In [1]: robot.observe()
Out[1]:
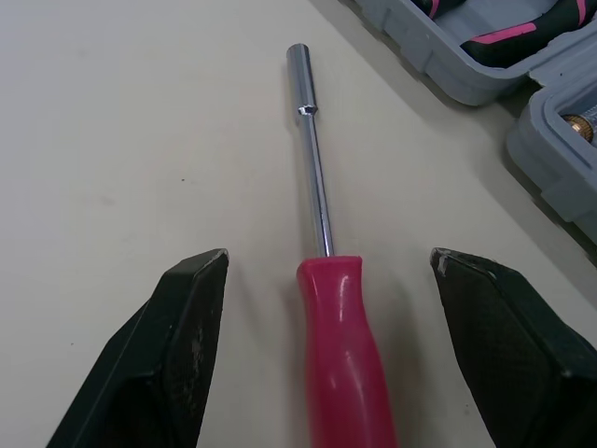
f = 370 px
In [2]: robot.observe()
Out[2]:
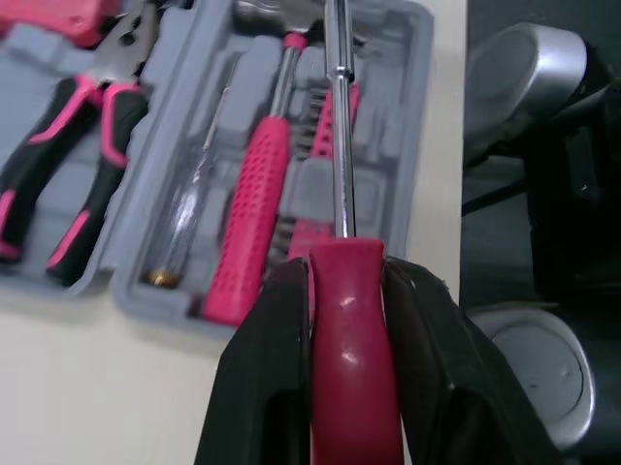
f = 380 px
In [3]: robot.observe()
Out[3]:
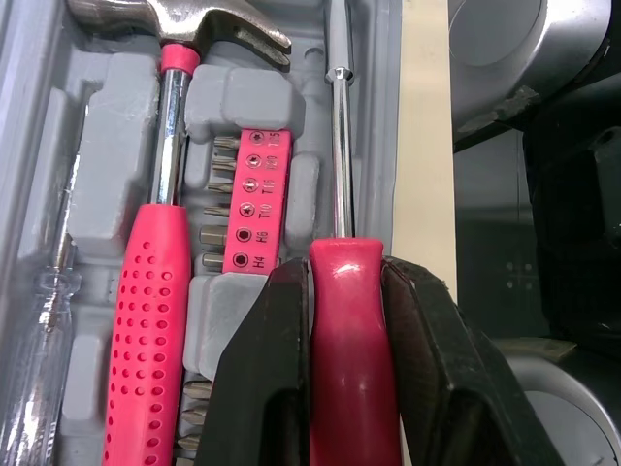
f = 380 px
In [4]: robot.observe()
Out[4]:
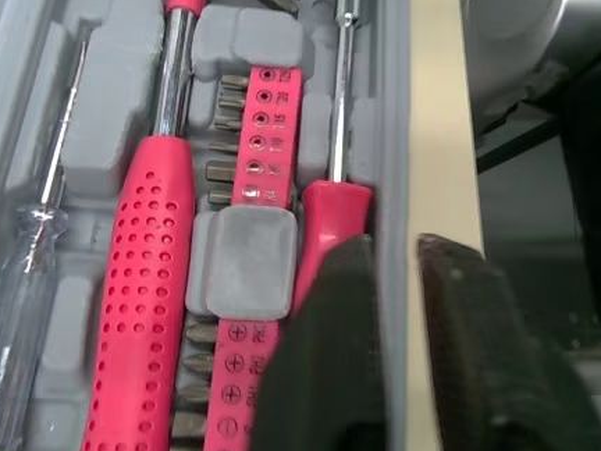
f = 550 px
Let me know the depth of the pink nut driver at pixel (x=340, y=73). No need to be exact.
18 centimetres
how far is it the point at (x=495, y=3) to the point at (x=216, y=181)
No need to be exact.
22 centimetres
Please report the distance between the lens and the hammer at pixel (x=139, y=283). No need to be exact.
15 centimetres
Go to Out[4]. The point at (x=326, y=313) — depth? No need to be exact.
7 centimetres
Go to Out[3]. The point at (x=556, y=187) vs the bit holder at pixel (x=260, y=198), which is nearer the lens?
The bit holder at pixel (x=260, y=198)
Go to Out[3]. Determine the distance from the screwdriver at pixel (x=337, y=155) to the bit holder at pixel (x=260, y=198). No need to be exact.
3 centimetres
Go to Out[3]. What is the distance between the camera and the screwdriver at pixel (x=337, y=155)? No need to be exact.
12 centimetres
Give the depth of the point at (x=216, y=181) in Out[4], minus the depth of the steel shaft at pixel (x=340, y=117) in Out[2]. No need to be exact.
5 centimetres
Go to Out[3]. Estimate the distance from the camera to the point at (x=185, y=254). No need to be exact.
12 centimetres
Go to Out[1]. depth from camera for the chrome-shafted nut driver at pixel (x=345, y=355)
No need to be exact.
9 centimetres
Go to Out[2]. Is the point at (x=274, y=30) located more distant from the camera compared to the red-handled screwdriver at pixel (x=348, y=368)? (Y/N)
Y
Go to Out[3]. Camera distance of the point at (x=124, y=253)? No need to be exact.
12 centimetres
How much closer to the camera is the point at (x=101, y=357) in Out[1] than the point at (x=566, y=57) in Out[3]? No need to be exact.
16 centimetres
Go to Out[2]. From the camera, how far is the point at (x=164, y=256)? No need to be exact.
18 centimetres
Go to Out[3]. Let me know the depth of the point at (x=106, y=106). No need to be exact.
12 centimetres
